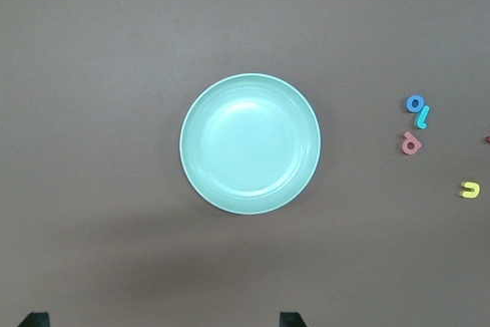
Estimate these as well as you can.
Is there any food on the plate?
No, the plate is empty.

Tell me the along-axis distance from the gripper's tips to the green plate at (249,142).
405 millimetres.

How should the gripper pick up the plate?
Pinch it by the rim.

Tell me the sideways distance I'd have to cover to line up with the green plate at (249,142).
94 millimetres to the right.

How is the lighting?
The lighting is fairly even and a bit dim, with soft shadows on the surface and a glare on the plate.

